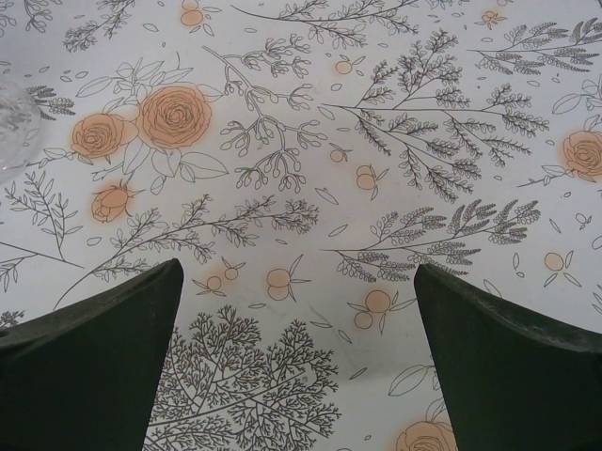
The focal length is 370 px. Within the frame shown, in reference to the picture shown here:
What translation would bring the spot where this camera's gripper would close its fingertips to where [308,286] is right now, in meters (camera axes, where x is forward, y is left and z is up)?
(0.026, -0.004, -0.010)

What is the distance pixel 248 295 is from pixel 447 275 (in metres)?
0.089

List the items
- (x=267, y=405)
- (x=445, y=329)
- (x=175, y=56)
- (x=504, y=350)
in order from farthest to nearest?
(x=175, y=56) > (x=267, y=405) > (x=445, y=329) > (x=504, y=350)

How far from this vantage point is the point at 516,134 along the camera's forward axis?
19.9 centimetres

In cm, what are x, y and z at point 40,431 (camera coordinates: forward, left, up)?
(7.2, 5.2, -4.1)

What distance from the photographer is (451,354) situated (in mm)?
114

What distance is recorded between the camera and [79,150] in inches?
7.55

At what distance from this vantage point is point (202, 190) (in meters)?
0.187

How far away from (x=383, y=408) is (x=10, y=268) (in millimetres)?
185

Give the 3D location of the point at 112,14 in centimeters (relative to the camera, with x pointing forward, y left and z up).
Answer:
(21.6, 11.2, 12.4)

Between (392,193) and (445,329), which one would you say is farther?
(392,193)

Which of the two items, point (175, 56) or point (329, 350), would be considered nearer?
point (329, 350)

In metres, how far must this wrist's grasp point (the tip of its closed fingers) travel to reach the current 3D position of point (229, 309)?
0.044

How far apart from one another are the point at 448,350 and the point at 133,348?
96 mm

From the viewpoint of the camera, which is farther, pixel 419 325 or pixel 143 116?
pixel 143 116

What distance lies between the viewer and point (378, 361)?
0.546ft

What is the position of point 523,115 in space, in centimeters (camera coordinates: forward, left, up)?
(20.2, -12.2, 6.0)

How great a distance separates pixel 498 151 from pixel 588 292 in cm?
8.1

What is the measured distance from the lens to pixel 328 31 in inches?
8.48

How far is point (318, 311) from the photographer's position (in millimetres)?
172

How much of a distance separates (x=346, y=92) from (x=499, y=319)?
0.152 m

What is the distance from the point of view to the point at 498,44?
21.6cm

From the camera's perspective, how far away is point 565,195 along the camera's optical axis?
0.190 meters

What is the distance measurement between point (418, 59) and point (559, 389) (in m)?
0.192

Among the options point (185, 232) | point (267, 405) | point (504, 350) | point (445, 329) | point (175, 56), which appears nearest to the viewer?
point (504, 350)

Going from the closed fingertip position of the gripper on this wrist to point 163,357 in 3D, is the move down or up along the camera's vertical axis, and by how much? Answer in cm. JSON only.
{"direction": "down", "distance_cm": 2.8}

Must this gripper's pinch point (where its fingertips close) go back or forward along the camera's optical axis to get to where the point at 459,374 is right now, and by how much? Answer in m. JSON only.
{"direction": "back", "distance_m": 0.041}
